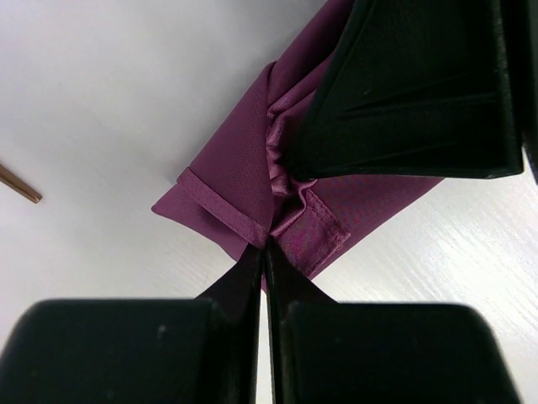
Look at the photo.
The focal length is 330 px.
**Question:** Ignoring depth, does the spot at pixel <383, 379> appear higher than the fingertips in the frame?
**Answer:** no

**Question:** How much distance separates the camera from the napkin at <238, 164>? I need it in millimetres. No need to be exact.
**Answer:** 130

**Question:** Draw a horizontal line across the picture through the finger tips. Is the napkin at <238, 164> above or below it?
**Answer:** above

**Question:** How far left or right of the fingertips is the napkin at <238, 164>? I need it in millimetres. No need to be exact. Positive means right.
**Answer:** -9

